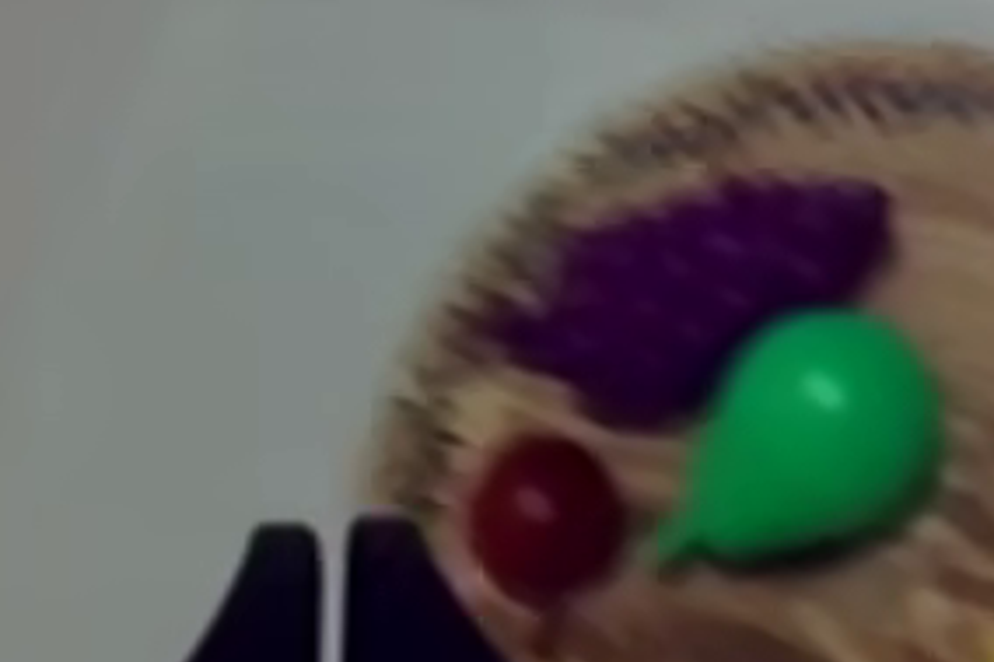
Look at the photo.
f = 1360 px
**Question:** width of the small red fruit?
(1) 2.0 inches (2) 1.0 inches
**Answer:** 1

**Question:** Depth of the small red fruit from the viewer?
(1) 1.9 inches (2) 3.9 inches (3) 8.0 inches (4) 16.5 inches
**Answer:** 4

